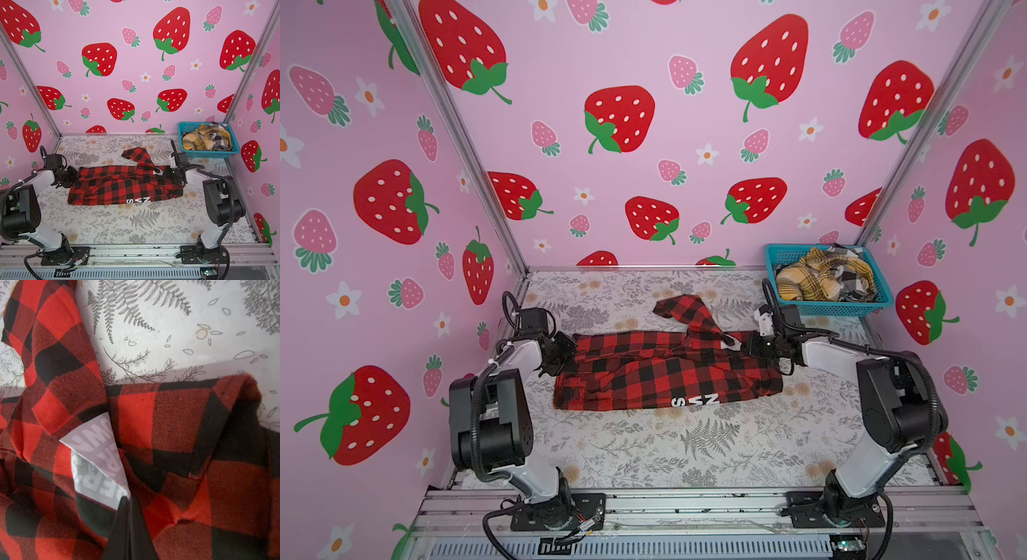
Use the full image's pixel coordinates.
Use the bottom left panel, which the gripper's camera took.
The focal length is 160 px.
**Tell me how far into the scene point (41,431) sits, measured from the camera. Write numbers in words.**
Sixteen centimetres

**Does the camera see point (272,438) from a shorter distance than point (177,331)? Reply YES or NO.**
YES

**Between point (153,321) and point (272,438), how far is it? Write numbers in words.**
Twelve centimetres

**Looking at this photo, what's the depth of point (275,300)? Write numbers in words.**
Ten centimetres

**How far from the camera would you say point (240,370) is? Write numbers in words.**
Eleven centimetres

